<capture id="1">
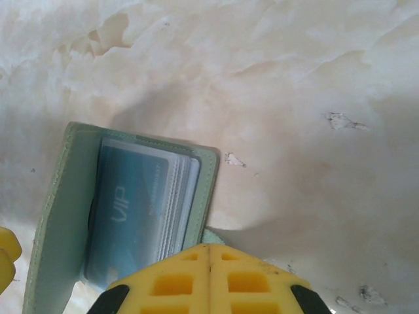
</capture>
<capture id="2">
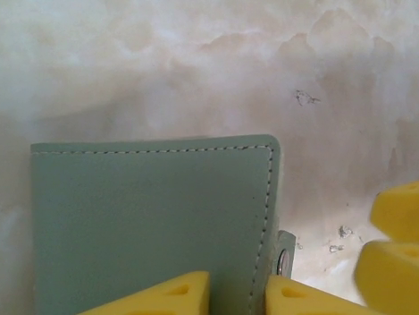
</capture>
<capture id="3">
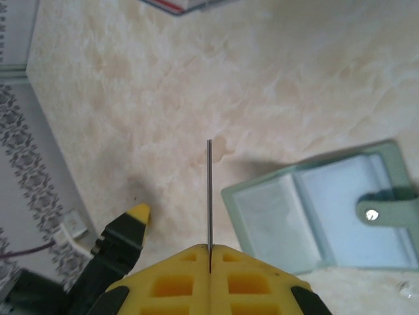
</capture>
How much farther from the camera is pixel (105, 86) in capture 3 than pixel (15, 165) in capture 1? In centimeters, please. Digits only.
20.7
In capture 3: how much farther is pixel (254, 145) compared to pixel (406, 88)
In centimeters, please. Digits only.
9.5
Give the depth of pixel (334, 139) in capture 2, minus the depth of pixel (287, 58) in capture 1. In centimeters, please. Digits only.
5.3
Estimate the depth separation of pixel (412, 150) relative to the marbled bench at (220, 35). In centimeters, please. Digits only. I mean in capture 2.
6.3
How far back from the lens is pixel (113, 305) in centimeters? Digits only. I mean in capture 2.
7.2
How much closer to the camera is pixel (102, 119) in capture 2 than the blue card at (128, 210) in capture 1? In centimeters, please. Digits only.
2.6
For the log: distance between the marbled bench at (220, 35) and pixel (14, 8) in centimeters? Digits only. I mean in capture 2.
7.2
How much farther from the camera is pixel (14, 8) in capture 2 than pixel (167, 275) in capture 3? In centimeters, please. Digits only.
4.0
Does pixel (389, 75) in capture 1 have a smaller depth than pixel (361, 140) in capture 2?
yes
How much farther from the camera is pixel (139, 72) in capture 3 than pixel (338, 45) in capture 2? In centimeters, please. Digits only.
18.2
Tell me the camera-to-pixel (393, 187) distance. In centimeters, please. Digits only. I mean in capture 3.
19.5
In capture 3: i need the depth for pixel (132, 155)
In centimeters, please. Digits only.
43.7
